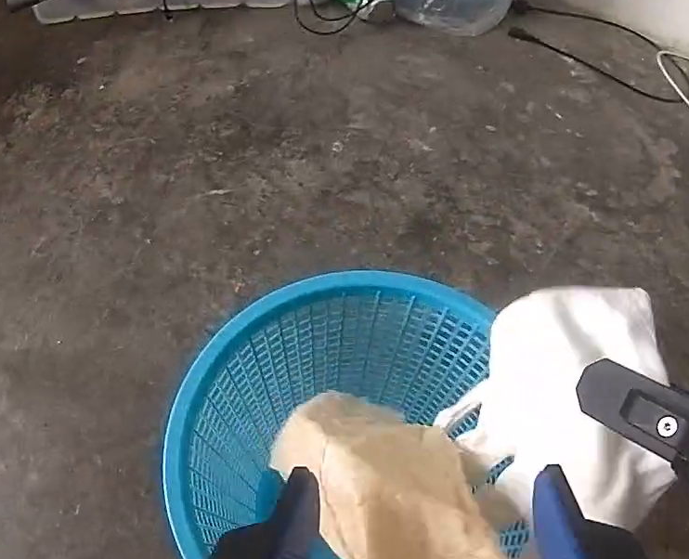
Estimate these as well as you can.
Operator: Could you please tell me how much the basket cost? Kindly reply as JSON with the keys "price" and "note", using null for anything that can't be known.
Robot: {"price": null, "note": "The photo can't show what the basket cost."}
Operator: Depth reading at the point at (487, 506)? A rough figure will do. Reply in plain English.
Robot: Approximately 16 cm.
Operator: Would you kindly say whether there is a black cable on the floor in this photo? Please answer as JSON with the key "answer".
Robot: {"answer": "yes"}
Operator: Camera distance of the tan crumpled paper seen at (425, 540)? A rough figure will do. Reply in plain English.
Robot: The depth is 15 cm.
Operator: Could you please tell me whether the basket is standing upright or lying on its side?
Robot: The basket is standing upright.
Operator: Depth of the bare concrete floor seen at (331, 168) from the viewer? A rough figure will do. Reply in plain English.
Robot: The camera is 71 cm from the bare concrete floor seen at (331, 168).
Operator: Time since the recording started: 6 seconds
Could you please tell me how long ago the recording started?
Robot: 6 seconds ago
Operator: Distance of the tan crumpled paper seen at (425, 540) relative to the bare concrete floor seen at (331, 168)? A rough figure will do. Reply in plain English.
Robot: The distance is about 59 cm.
